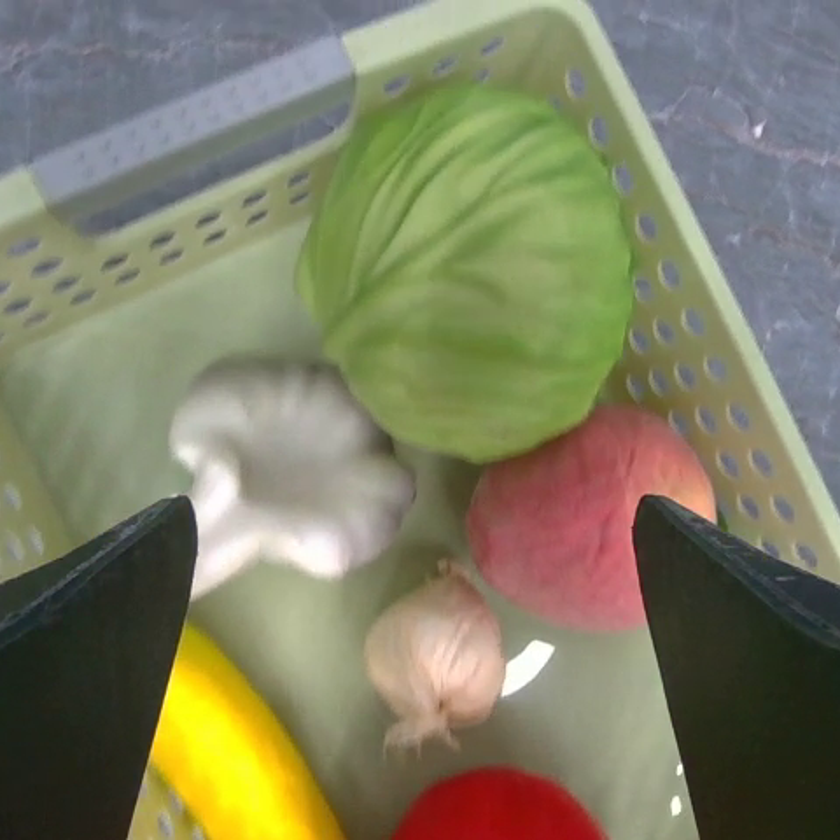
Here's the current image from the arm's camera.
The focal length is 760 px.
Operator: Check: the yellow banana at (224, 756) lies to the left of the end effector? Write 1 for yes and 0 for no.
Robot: 1
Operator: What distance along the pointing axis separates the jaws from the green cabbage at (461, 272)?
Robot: Around 5.6 centimeters to go.
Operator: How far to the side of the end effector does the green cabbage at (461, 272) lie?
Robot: Roughly 1.1 centimeters right for the green cabbage at (461, 272).
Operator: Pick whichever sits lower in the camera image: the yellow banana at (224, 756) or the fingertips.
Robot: In the camera image, the yellow banana at (224, 756) appears lower than the fingertips.
